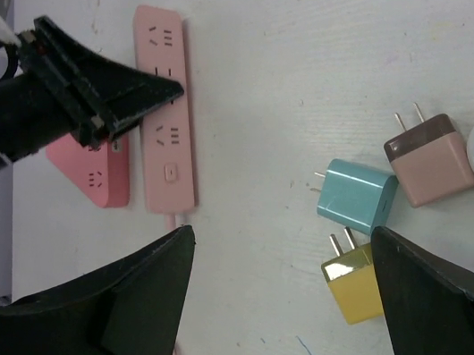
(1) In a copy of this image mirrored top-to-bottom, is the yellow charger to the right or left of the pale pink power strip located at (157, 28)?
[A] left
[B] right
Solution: B
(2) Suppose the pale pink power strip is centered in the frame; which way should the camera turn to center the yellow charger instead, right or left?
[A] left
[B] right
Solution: B
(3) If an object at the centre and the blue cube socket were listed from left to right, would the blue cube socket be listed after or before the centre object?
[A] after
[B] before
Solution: A
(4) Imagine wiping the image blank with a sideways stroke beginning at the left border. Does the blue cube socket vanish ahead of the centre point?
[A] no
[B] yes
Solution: A
